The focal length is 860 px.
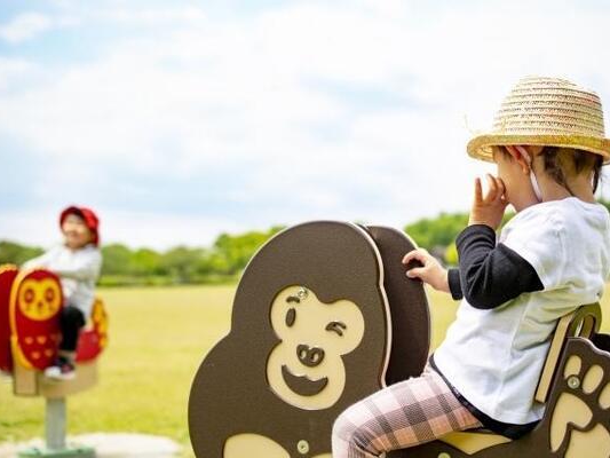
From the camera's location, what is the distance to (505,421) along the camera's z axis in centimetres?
184

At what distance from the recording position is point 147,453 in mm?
4641

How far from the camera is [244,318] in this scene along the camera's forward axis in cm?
228

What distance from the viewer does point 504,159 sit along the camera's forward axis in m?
1.91

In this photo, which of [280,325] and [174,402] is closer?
[280,325]

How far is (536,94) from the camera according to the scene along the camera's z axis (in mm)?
1900

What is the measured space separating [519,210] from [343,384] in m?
0.61

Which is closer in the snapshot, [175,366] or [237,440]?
[237,440]

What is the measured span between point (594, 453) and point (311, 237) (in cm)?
83

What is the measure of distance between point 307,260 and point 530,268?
636mm

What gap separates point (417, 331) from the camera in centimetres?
213

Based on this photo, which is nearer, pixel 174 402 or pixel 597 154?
pixel 597 154

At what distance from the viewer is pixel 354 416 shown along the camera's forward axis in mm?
1939

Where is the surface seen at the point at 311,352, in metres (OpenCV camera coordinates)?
(0.02, 0.31, 2.16)

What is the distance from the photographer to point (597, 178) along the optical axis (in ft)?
6.36

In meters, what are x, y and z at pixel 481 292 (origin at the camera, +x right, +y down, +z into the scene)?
(0.36, 0.13, 1.78)

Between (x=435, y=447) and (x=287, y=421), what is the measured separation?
15.7 inches

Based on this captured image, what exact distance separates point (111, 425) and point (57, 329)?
1260mm

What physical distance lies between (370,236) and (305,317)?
0.26m

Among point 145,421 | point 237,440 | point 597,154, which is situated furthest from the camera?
point 145,421

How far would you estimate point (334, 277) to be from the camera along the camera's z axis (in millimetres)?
2142

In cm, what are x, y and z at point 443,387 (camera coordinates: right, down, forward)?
(30, 34, 187)

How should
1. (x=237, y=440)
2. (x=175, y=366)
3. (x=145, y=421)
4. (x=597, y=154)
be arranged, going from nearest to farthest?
(x=597, y=154), (x=237, y=440), (x=145, y=421), (x=175, y=366)
